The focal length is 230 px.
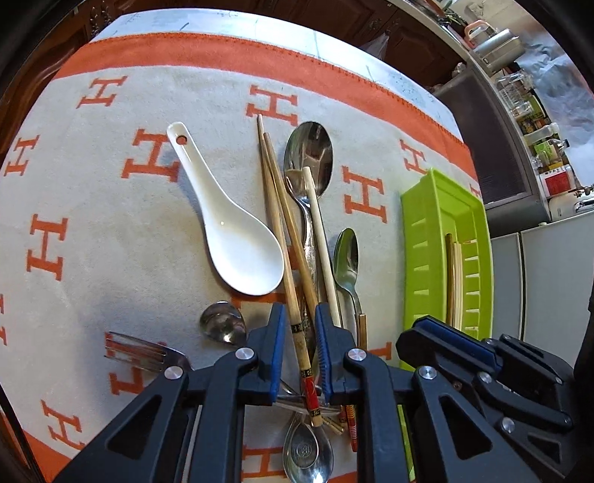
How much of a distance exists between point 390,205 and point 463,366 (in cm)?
15.8

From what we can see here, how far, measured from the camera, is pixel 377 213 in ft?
0.636

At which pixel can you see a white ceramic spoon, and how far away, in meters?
[237, 241], 0.139 meters

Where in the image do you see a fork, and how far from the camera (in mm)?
[140,351], 107 mm

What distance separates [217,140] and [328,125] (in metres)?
0.103

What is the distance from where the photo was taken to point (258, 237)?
143mm

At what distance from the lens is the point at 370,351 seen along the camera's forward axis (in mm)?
165

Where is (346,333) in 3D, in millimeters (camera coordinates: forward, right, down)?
(92, 21, 39)

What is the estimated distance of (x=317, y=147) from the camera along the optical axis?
0.157m

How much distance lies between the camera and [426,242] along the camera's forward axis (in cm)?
17.0

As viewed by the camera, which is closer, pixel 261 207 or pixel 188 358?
pixel 188 358

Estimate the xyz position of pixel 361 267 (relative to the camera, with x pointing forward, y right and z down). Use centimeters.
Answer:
(17.6, 5.0, 2.0)

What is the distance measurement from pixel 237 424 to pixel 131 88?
0.811 feet

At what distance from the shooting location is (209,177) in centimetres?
13.6

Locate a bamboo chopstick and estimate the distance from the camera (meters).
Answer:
[302,351], 0.130 meters

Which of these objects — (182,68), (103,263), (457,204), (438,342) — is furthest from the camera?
(457,204)

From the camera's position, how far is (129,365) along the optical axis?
4.01 inches

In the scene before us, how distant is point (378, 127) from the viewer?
22.4 cm

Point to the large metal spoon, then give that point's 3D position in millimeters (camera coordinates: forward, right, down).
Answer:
(309, 151), at (155, 9, -64)

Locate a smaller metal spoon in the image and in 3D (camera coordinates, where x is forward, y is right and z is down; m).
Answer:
(346, 252), at (0.161, 0.035, 0.008)

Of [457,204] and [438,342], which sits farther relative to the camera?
[457,204]

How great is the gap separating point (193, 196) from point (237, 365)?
0.112 m

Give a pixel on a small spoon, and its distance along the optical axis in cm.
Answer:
(222, 321), 12.2 cm
